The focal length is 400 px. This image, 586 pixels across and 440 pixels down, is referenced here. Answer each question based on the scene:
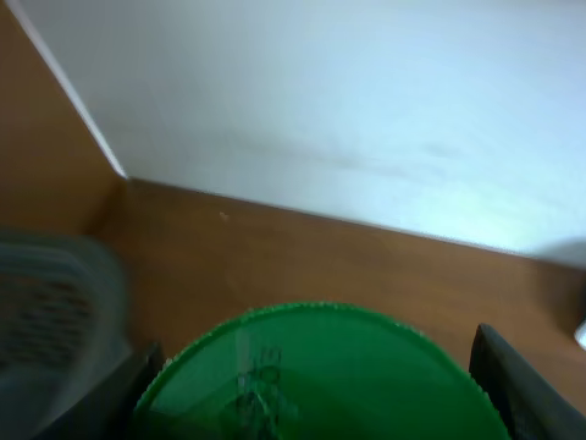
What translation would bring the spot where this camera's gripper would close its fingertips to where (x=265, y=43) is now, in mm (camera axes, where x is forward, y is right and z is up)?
(356, -33, 235)

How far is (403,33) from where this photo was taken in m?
0.398

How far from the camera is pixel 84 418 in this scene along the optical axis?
68 millimetres

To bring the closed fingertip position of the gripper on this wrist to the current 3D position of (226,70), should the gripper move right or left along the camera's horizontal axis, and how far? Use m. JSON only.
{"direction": "left", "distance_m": 0.084}

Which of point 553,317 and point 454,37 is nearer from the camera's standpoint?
point 454,37

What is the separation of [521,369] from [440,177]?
48.5 centimetres

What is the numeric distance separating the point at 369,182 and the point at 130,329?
39.2 cm

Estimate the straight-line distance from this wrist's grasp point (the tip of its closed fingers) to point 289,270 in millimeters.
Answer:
501

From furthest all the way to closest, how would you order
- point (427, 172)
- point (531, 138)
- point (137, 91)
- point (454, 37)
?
point (137, 91), point (427, 172), point (531, 138), point (454, 37)

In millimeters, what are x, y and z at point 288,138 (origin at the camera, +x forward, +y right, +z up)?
(553, -6, 113)

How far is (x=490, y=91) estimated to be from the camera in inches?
16.35

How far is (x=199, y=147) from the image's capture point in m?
0.620

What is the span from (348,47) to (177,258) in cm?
39.3

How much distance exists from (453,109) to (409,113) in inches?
1.93

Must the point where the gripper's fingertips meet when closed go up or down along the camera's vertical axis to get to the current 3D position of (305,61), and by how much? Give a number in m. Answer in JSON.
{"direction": "up", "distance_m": 0.215}

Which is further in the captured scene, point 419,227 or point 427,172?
point 419,227

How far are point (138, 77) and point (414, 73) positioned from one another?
365mm

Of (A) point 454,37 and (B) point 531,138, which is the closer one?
(A) point 454,37

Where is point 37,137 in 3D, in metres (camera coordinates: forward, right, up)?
(0.563, -0.360, 0.116)

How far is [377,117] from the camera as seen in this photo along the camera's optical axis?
0.483m

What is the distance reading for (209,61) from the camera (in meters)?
0.492

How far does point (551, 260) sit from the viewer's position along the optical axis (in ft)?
1.909

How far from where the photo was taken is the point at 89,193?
0.671 m

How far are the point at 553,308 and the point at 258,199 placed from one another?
1.548 feet

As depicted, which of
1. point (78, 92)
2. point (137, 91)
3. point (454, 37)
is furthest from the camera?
point (78, 92)

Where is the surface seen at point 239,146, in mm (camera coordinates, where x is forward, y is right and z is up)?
(592, -79, 110)

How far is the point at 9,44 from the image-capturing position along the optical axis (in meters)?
0.506
